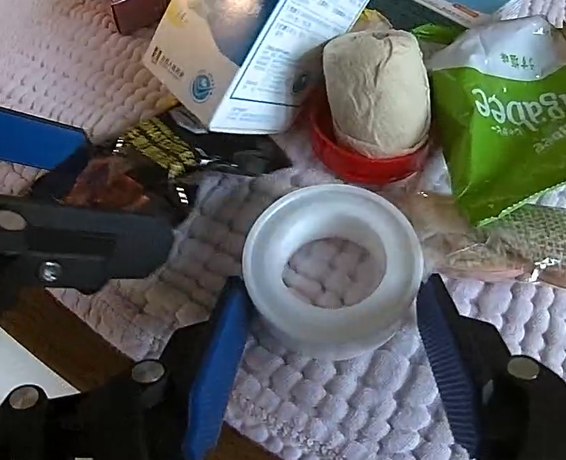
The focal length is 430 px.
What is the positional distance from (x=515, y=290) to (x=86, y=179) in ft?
0.49

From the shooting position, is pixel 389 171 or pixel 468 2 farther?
pixel 468 2

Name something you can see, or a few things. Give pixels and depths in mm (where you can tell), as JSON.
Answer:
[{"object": "white ring-shaped lid", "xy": [333, 267]}, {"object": "green snack bag", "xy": [532, 128], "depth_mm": 135}, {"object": "clear wrapper", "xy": [524, 246]}, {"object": "red lid", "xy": [366, 166], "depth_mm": 140}]

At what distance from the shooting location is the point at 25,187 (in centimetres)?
15.3

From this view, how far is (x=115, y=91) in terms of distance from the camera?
0.584 ft

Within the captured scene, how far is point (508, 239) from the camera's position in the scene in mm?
115

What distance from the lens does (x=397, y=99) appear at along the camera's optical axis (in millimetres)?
123

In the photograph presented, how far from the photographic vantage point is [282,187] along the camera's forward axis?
0.15 m

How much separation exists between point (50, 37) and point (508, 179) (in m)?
0.24

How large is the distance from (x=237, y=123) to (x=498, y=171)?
8.6 cm

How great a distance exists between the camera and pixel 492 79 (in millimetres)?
134

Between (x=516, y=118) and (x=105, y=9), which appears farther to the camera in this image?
(x=105, y=9)

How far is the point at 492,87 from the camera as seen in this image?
0.436ft

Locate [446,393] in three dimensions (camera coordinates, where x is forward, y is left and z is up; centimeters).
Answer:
(8.7, -3.5, -3.7)

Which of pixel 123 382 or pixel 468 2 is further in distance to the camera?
pixel 468 2

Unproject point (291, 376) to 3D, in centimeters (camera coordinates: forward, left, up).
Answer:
(11.7, -0.2, -4.1)

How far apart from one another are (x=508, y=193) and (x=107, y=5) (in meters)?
0.24

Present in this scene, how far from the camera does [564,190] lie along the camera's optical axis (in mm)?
146
